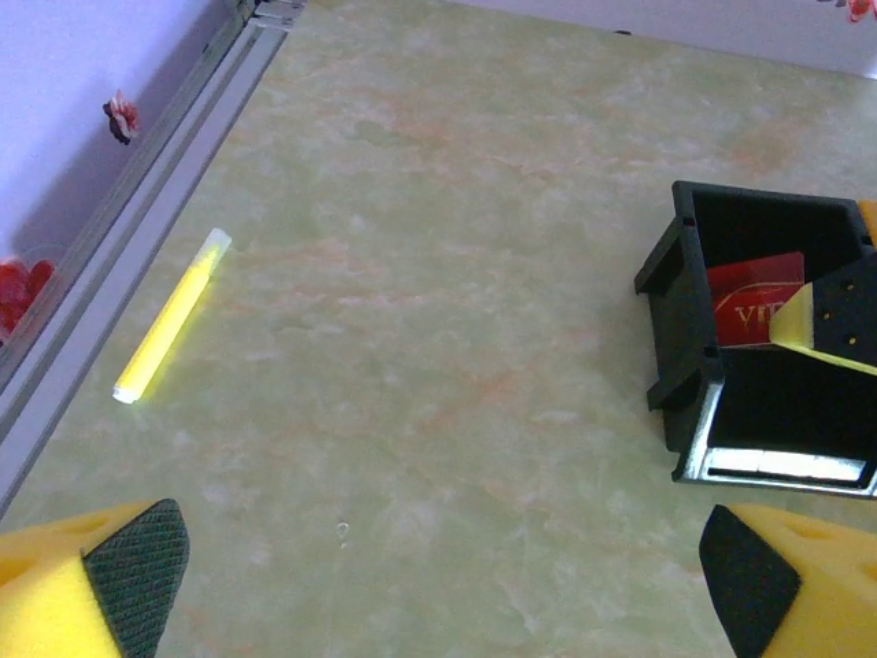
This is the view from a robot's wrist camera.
Only counting the approach direction, the black bin seen at (681, 343) is forward of the fingertip plane by 21.0 centimetres.
The approach-axis offset between the TCP and the yellow marker seen at (171, 315) is 23.8 centimetres.
Relative to my fingers, the black bin seen at (681, 343) is on my right.
Aligning the TCP with the yellow marker seen at (171, 315) requires a shift to the left.
